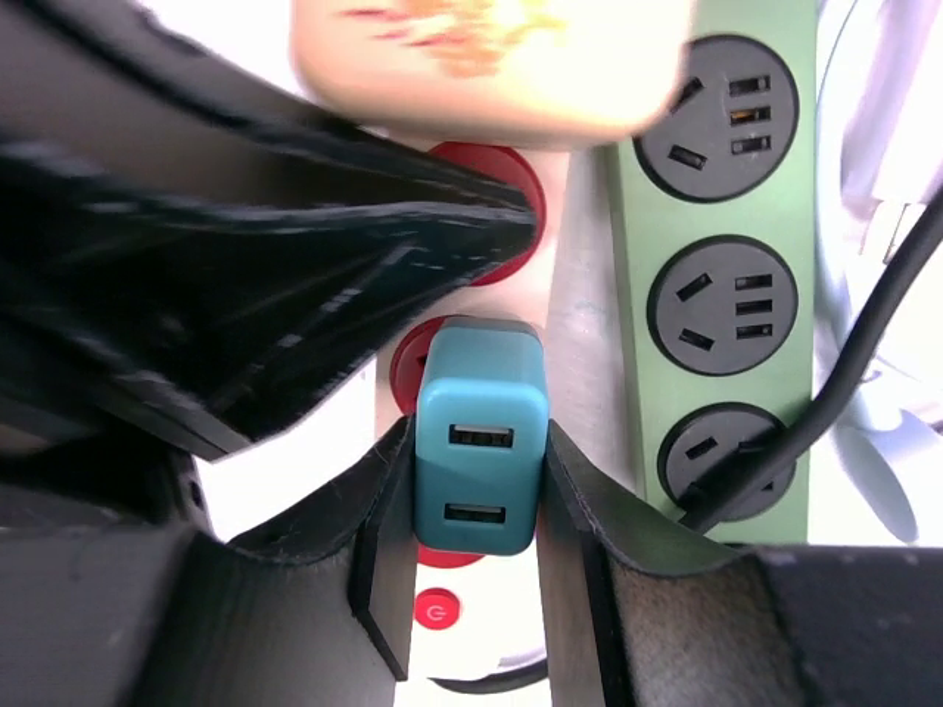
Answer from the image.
If you convert top-origin pixel y to y-up coordinates using y' = height - y, which has the larger y', the teal plug or the red socket? Answer in JSON.
Answer:
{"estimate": "the red socket"}
If a horizontal line swept up the image from its bottom edge, which would it touch first, the red socket or the teal plug? Answer in JSON.
Answer:
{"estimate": "the teal plug"}
